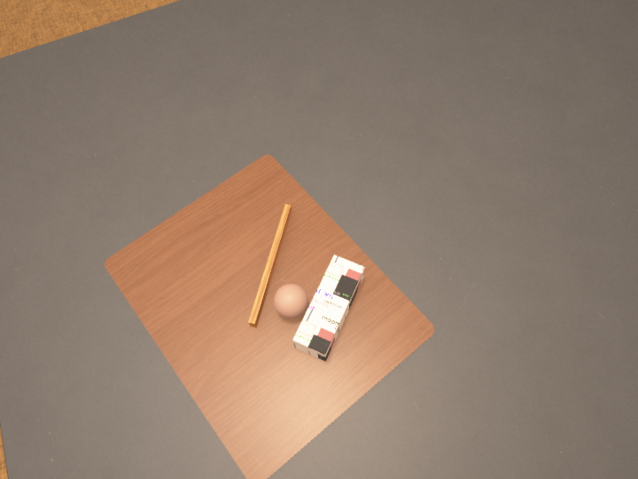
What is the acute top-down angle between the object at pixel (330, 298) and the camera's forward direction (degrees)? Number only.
28
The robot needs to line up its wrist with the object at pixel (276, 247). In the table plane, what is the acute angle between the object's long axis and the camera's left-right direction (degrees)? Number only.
76
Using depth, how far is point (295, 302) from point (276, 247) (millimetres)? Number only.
93
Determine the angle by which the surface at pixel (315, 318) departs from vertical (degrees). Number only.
90
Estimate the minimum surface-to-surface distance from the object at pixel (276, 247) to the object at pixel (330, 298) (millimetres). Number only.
55
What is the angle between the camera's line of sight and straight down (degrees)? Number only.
27
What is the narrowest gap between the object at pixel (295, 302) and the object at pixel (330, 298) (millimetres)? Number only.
5
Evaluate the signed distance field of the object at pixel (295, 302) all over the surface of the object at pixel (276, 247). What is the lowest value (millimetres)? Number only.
16
